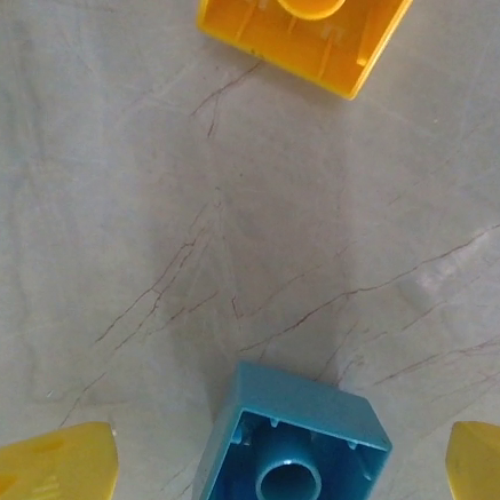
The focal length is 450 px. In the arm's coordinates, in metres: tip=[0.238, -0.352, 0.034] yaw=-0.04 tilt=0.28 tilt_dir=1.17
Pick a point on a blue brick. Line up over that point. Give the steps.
Blue brick: at (291, 469)
Where the gripper would land: (282, 446)
Offset right in the picture ≈ 0.002 m
Offset up in the picture ≈ -0.005 m
Picture right, in the arm's axes = (cos(yaw), sin(yaw)) = (cos(-0.04), sin(-0.04)) = (0.999, -0.040)
Picture up, in the arm's axes = (-sin(yaw), cos(yaw)) = (0.040, 0.999)
Move = offset right × picture right + offset up × picture up = 0.002 × (0.999, -0.040) + (-0.005) × (0.040, 0.999) = (0.002, -0.005) m
New position = tip + move = (0.238, -0.352) + (0.002, -0.005) = (0.240, -0.357) m
Distance to move = √(0.002² + (-0.005)²) = 0.005 m
Already lined up (within 0.02 m)? 0.005 < 0.02, so yes
